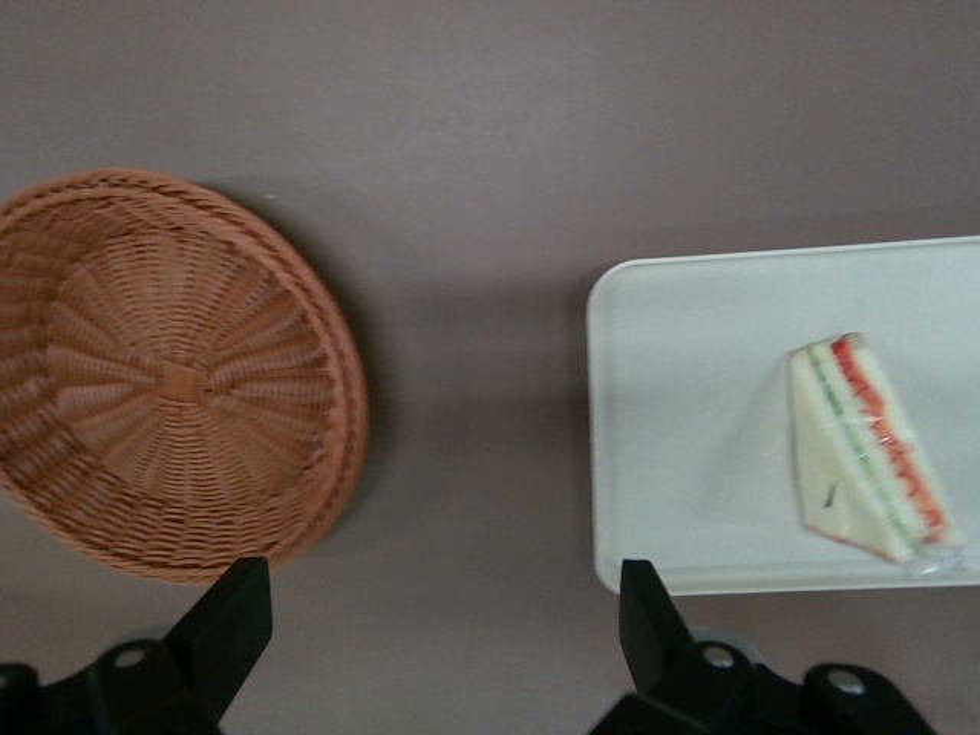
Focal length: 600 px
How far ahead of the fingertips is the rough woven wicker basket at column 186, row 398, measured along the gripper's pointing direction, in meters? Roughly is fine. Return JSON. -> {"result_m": 0.28}
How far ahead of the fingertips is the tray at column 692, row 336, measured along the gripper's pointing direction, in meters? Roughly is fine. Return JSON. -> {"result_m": 0.26}
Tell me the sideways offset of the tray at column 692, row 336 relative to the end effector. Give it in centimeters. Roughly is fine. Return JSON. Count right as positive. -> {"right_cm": 15}
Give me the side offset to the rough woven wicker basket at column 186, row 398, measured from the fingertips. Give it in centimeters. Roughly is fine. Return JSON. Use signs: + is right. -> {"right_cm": -22}
